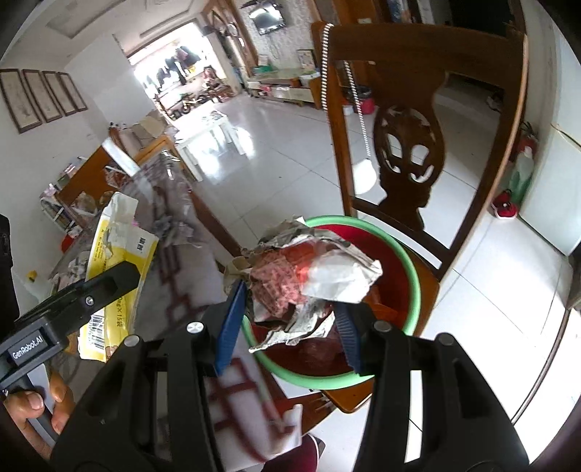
more distant: the red bin @ column 415, row 291 or the wooden chair @ column 410, row 145:
wooden chair
more distant: point column 316, row 271 or point column 404, row 122:
point column 404, row 122
more distant: point column 291, row 95 or point column 443, row 203:
point column 291, row 95
more distant: point column 263, row 89 or point column 120, row 272:
point column 263, row 89
point column 144, row 115 depth estimate (centimeters):
278
true distance point column 316, row 271 to the wooden chair @ column 410, row 145 (centimeters):
39
line length the red bin @ column 415, row 291 to point column 144, row 115 (centimeters):
408
